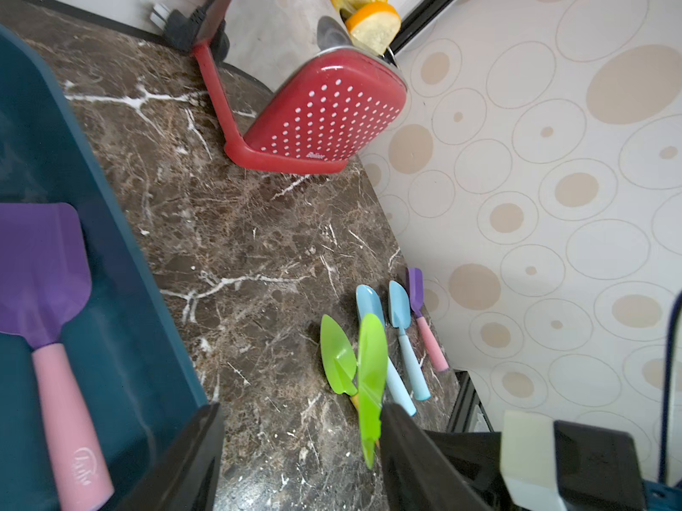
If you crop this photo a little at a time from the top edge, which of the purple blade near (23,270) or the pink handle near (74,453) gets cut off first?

the purple blade

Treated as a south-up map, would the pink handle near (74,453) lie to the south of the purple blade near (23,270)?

no

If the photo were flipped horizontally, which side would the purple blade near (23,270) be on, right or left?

right

